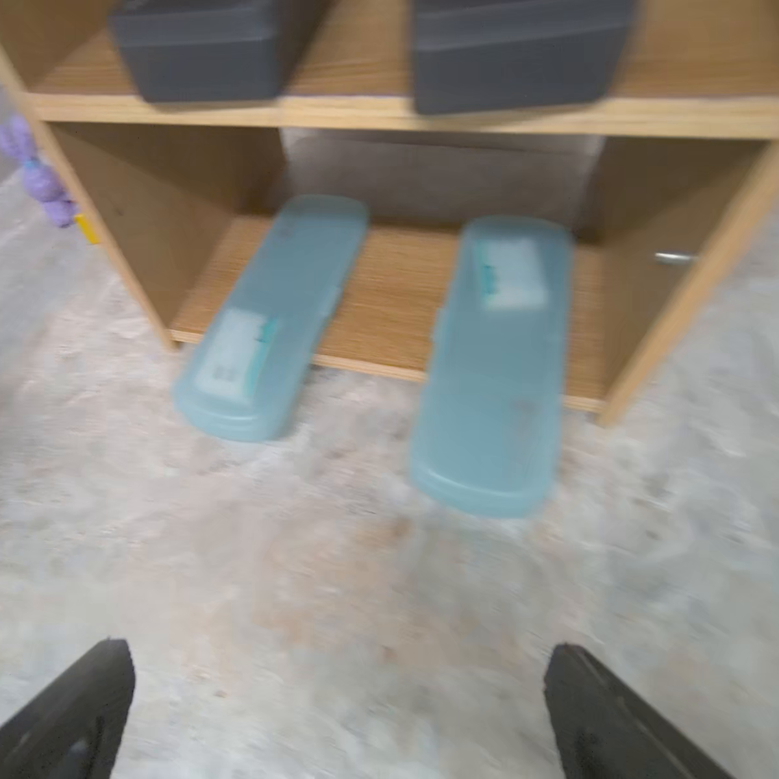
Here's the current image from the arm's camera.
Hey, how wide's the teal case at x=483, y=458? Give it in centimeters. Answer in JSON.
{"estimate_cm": 7.7}
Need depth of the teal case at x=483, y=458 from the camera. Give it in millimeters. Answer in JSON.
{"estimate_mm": 234}
